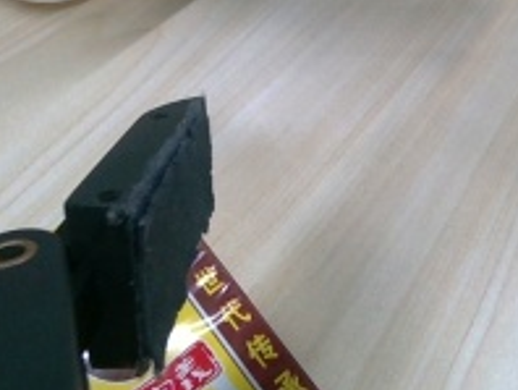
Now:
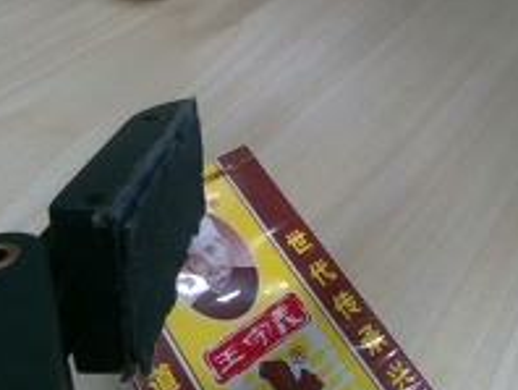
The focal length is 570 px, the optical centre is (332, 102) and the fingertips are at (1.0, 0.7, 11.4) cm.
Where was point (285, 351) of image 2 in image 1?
out of view
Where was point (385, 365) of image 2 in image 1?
out of view
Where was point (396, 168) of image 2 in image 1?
[331, 180]
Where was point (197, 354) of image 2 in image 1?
out of view
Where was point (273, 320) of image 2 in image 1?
[177, 376]
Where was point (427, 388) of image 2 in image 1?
out of view
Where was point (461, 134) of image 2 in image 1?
[404, 135]
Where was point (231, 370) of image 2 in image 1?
out of view
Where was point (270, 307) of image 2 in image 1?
[174, 361]
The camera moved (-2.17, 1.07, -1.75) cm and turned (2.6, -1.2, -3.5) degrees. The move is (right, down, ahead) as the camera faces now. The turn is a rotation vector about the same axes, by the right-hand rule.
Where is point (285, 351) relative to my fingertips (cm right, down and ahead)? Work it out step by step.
In image 1: out of view, so can't triangulate
Estimated depth: about 14.2 cm
Right of the camera = (x - centre x) * depth / focal length = (285 - 332) * 14.2 / 570 = -1.2 cm
Down from the camera = (y - centre y) * depth / focal length = (351 - 102) * 14.2 / 570 = 6.2 cm
Offset = (right, down, depth) - fingertips = (-1.2, 6.2, 14.2) - (1.0, 0.7, 11.4) = (-2.2, 5.5, 2.8) cm
Is that point where the fingertips would close? no
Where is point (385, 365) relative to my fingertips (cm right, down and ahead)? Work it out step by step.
In image 1: out of view, so can't triangulate
Estimated depth: about 14.4 cm
Right of the camera = (x - centre x) * depth / focal length = (385 - 332) * 14.4 / 570 = 1.3 cm
Down from the camera = (y - centre y) * depth / focal length = (365 - 102) * 14.4 / 570 = 6.6 cm
Offset = (right, down, depth) - fingertips = (1.3, 6.6, 14.4) - (1.0, 0.7, 11.4) = (0.3, 5.9, 3.0) cm
Is that point where the fingertips would close? no
